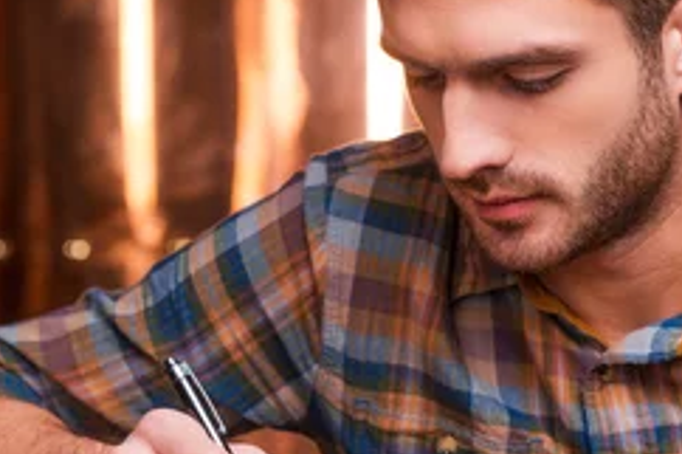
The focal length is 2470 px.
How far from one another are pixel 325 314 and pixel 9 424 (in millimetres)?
280

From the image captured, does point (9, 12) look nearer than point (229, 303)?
No

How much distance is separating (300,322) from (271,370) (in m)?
0.05

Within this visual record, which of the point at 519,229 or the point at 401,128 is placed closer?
the point at 519,229

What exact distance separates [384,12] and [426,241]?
1.05 feet

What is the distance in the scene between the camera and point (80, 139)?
4.74 meters

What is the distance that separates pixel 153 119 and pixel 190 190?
0.49ft

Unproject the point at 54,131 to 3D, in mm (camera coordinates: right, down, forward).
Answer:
(-550, -184, 4772)

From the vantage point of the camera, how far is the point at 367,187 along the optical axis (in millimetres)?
2105

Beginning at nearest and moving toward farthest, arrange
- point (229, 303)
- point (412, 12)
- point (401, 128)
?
point (412, 12), point (229, 303), point (401, 128)

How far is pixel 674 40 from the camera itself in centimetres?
187

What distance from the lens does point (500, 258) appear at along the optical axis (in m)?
1.79

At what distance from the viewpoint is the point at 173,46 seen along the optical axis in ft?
15.3

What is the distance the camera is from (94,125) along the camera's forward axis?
4.72 metres

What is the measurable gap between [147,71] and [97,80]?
112 mm

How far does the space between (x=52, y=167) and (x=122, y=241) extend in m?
0.22

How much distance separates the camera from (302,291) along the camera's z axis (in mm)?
2130

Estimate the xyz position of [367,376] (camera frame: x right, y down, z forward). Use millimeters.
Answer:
(22, 124, 2047)

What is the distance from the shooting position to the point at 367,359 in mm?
2051

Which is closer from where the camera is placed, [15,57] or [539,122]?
[539,122]

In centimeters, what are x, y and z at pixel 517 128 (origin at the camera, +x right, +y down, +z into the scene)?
(13, -7, 176)

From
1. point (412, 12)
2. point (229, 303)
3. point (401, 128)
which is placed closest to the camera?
point (412, 12)

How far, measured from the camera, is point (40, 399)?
2.15 metres
